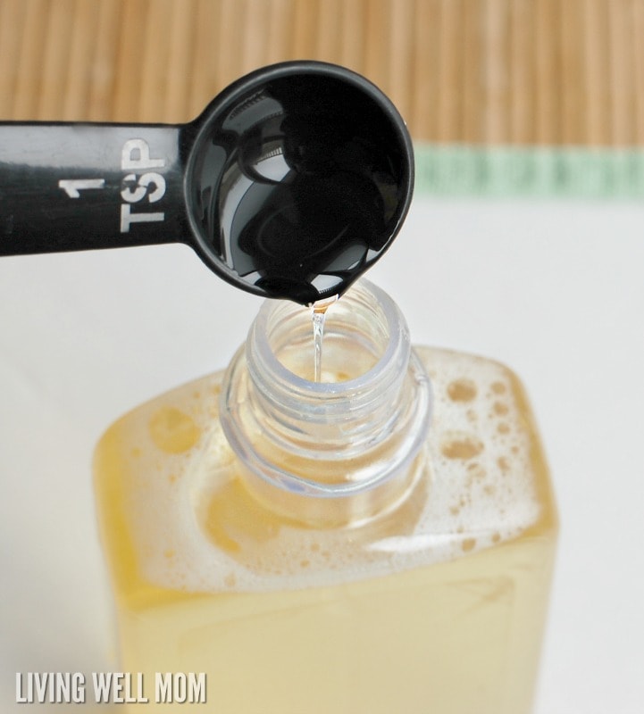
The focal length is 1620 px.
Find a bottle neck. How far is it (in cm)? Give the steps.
Pixel: (331, 414)
Edges: (317, 523), (347, 291)
Span in the image = √((347 - 317)² + (523 - 291)²) = 234 px
Physical span ≈ 3.3 cm
Distance from the camera = focal length × physical span / span in the image = 1620 × 3.3 / 234 = 22.8 cm
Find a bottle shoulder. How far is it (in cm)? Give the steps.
Pixel: (270, 547)
Edges: (102, 511), (545, 469)
Span in the image = √((545 - 102)² + (511 - 469)²) = 445 px
Physical span ≈ 6.6 cm
Distance from the camera = focal length × physical span / span in the image = 1620 × 6.6 / 445 = 24.0 cm
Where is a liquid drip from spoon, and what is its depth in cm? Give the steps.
Pixel: (319, 332)
Edges: (315, 381), (322, 300)
Span in the image = √((322 - 315)² + (381 - 300)²) = 81 px
Physical span ≈ 1.1 cm
Distance from the camera = focal length × physical span / span in the image = 1620 × 1.1 / 81 = 22.0 cm
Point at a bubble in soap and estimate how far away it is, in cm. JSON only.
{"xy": [173, 430], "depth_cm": 24.6}
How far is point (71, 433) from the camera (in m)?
0.290
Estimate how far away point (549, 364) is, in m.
0.315
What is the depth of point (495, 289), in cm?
31.6
